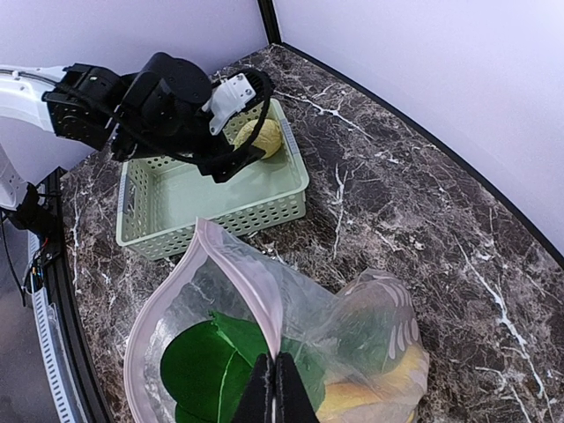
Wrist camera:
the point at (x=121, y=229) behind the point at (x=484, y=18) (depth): 0.141 metres
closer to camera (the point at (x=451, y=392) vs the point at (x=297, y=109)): the point at (x=451, y=392)
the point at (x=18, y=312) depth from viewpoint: 0.478 metres
